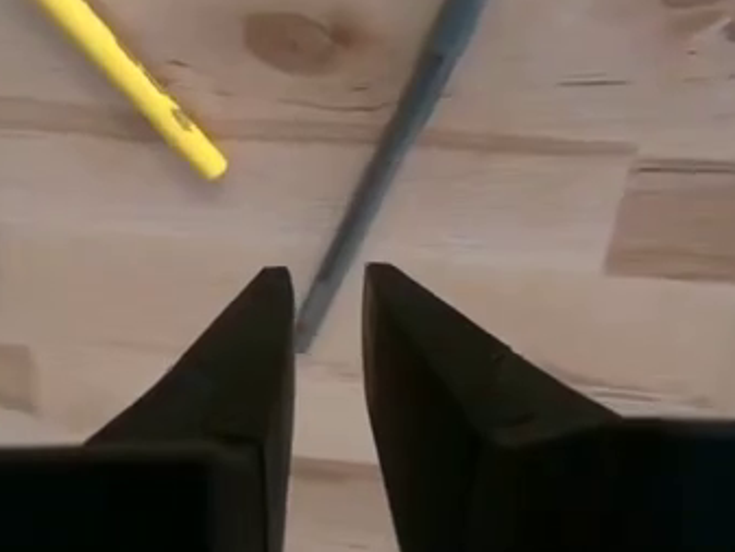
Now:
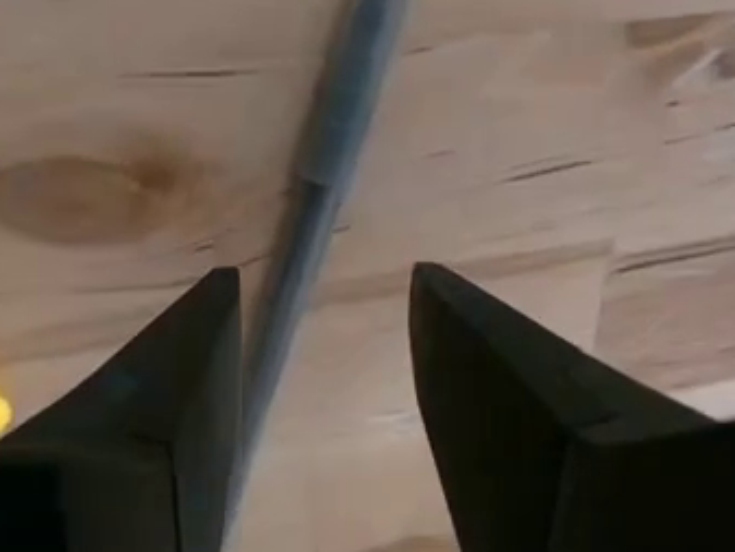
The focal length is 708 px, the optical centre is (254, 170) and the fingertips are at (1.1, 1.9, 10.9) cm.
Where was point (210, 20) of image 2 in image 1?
out of view
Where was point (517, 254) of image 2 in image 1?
[564, 140]
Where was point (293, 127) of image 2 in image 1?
[428, 21]
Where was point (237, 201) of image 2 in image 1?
[385, 62]
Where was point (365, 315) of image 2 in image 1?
[457, 160]
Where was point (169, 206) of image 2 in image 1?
[345, 57]
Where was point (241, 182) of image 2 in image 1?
[390, 50]
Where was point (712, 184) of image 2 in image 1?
[718, 118]
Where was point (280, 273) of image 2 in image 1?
[401, 118]
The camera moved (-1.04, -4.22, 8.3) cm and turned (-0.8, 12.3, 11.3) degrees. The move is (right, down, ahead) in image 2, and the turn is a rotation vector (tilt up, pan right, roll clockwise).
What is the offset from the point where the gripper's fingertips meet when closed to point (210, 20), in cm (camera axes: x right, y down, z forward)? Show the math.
In image 1: out of view, so can't triangulate
Depth ≈ 11.2 cm
Right of the camera = (x − centre x) × depth / focal length = (210 − 254) × 11.2 / 708 = -0.7 cm
Down from the camera = (y − centre y) × depth / focal length = (20 − 170) × 11.2 / 708 = -2.4 cm
Offset = (right, down, depth) − fingertips = (-0.7, -2.4, 11.2) − (1.1, 1.9, 10.9) = (-1.8, -4.3, 0.3) cm
Between the fingers? no
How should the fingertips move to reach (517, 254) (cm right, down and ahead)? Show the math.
In image 1: (564, 140)
Lens distortion: small
With the camera's turn undone = (564, 140) rotated by (0.8, -12.3, -11.3) degrees = (385, 90)
Parallax in y = 90 − 254 = -164 px
Pixels from centre = 90 − 170 = -80 px
Depth = (focal length × move down − pixels from centre × move ahead) / parallax = (708 × (-4.22) − (-80) × 8.3) / (-164) = (-2987.76 − (-664)) / (-164) = -2323.76 / (-164) = 14.2 cm
Right of the camera = (x − centre x) × depth / focal length = (517 − 254) × 14.2 / 708 = 5.3 cm
Down from the camera = (y − centre y) × depth / focal length = (254 − 170) × 14.2 / 708 = 1.7 cm
Offset = (right, down, depth) − fingertips = (5.3, 1.7, 14.2) − (1.1, 1.9, 10.9) = (4.2, -0.2, 3.3) cm
Between the fingers? no
